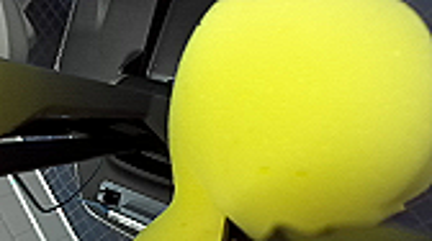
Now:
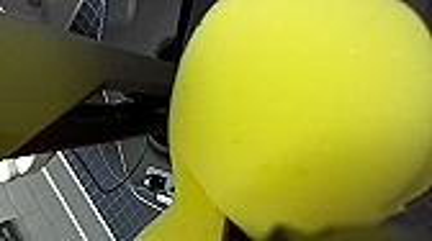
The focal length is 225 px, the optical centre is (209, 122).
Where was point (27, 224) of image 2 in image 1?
out of view
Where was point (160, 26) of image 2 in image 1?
[130, 37]
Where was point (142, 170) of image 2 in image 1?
[95, 185]
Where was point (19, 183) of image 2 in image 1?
out of view
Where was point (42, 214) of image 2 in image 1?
out of view
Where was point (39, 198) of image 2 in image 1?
out of view
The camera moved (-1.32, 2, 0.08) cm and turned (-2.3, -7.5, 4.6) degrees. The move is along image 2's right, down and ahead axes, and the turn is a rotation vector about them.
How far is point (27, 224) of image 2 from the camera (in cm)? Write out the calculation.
In image 1: out of view, so can't triangulate
Estimated depth ≈ 83.5 cm
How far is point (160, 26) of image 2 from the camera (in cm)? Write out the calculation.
In image 1: (130, 37)
Lens distortion: small
With the camera's turn undone = (130, 37) rotated by (2.3, 7.5, -4.6) degrees = (154, 35)
Shift in y = 35 - 26 = 9 px, too small to triangulate
Estimated depth ≈ 48.1 cm
